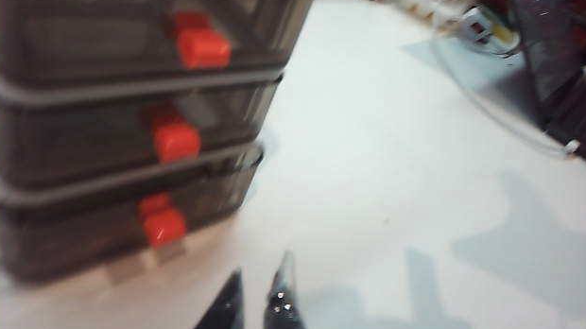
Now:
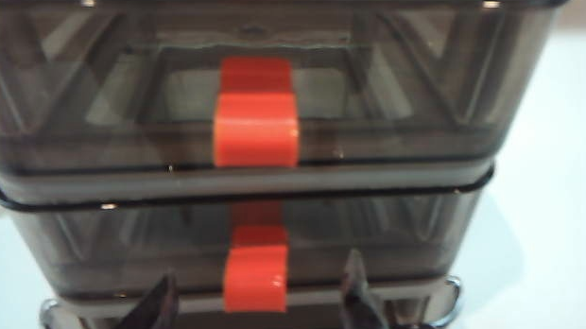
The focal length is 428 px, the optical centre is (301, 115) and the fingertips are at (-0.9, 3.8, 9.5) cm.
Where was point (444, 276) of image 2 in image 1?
[254, 140]
